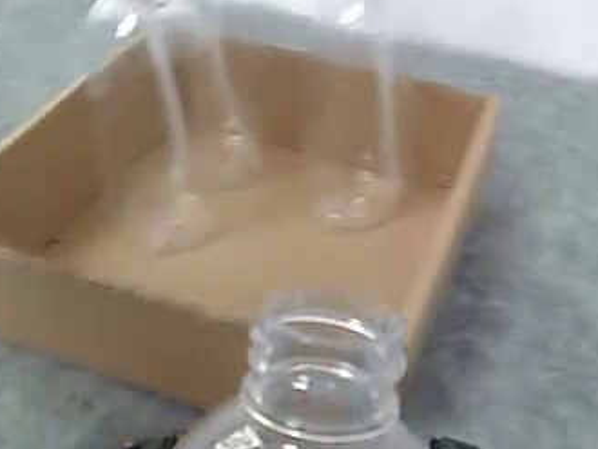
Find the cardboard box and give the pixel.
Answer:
[58,281]

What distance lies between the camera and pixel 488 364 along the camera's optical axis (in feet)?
0.89

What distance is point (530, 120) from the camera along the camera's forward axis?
374 millimetres

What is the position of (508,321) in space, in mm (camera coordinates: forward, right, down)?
(283, 73, 34)

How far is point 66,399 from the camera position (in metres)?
0.27

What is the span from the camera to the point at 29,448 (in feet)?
0.84

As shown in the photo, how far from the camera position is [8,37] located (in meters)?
0.46

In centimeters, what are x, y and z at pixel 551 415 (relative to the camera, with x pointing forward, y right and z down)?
(25.5, 8.0, 6.1)

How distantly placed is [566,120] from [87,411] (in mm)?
245

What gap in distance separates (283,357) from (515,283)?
19.9 cm

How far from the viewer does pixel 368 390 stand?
0.368 feet

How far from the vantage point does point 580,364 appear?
0.883ft

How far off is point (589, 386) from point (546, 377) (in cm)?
1.4

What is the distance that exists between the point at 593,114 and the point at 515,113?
3.5 centimetres

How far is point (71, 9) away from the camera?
49.0 cm
